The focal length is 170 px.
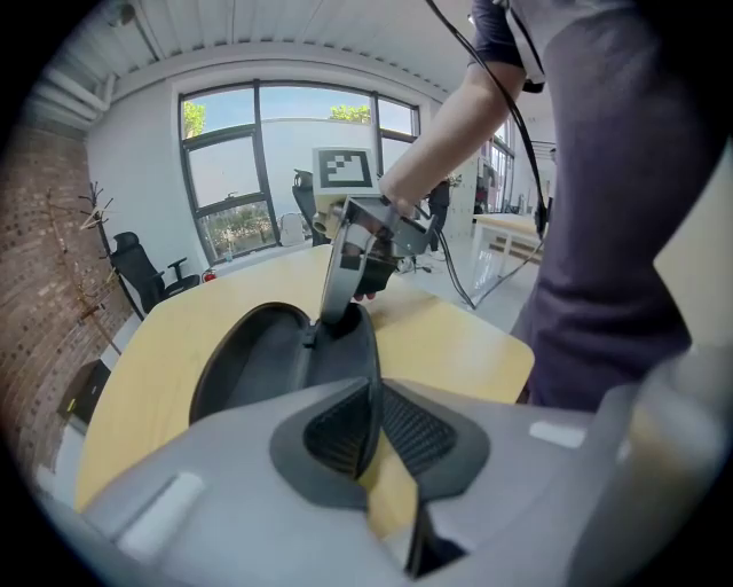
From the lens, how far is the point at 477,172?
260.9 centimetres

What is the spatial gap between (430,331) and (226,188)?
2.382 m

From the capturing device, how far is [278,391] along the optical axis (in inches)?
5.43

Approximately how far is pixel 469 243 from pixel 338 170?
3307 millimetres

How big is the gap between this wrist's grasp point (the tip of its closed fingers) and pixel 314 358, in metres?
0.078

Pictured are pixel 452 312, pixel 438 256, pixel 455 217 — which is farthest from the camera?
pixel 455 217

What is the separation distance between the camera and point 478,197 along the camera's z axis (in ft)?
9.700

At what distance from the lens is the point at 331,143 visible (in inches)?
70.24

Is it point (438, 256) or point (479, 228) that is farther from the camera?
point (438, 256)

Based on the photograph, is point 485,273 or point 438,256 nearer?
point 485,273

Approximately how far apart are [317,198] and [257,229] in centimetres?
222.0

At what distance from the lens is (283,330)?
17.4 centimetres

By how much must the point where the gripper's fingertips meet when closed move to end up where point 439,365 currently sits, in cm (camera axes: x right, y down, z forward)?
(6.0, 1.9, 4.8)

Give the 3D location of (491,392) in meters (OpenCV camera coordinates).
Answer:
(0.107, 0.089, 0.122)

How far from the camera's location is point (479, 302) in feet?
4.662

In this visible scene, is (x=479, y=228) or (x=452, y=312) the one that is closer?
(x=452, y=312)

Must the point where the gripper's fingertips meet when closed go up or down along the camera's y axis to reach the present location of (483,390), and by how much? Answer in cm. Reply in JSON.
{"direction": "down", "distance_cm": 3.4}

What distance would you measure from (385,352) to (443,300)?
4.89 inches

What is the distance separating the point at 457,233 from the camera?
2886mm

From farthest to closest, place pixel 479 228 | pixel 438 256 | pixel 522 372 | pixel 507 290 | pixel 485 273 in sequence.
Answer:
pixel 438 256
pixel 485 273
pixel 507 290
pixel 479 228
pixel 522 372

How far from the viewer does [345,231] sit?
0.163 meters

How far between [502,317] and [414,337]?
1.510 meters

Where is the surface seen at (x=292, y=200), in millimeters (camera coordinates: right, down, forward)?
(-955, -1125, 1852)

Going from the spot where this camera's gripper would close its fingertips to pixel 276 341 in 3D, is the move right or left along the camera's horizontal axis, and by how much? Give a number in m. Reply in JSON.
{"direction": "left", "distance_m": 0.107}

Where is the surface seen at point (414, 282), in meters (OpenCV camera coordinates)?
(0.446, -0.102, 1.763)

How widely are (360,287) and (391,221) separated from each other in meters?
0.094

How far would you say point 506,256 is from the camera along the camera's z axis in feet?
5.001
